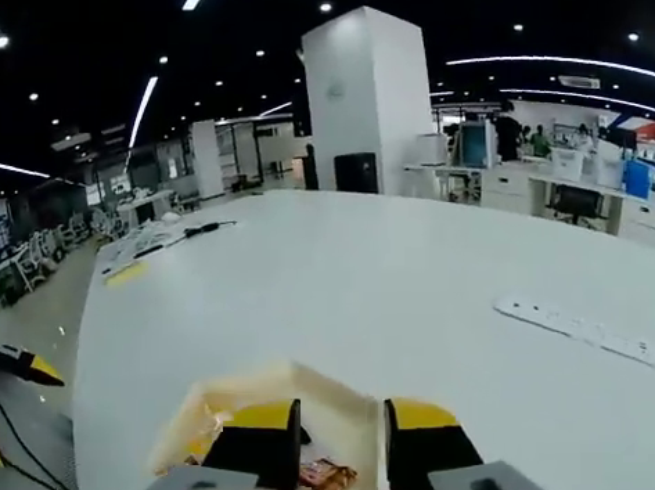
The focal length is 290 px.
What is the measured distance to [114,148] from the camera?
5178mm

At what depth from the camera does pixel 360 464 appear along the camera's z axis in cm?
18.5

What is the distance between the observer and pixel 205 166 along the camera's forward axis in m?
6.228

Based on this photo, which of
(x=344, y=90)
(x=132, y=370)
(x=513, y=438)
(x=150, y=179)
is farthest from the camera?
(x=150, y=179)

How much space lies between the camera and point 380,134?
2677mm

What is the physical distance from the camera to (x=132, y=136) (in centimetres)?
532.9

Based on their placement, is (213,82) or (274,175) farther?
(274,175)

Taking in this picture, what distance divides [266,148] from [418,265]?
6018 mm

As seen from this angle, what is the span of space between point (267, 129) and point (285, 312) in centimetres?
643.4

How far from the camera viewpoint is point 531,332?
0.307 metres

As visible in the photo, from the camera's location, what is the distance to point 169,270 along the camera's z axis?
71.4 cm

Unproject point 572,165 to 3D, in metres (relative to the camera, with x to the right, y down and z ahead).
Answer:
(1.698, -0.616, 1.463)

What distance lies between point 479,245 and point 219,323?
562 millimetres

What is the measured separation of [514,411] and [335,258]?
0.475 m

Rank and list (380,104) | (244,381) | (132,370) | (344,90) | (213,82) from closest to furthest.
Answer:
(244,381), (132,370), (380,104), (344,90), (213,82)

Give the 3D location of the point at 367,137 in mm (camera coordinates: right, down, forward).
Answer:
(391, -1086, 2790)

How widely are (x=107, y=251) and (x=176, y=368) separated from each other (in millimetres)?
1129

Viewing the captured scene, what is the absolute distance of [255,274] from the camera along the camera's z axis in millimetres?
605

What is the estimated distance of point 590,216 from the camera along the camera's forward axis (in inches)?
80.31

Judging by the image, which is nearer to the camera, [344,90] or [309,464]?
[309,464]

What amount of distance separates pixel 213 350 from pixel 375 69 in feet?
9.450

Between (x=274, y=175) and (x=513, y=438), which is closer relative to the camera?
(x=513, y=438)

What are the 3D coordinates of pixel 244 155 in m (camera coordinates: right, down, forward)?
(-1.895, -2.057, 6.289)
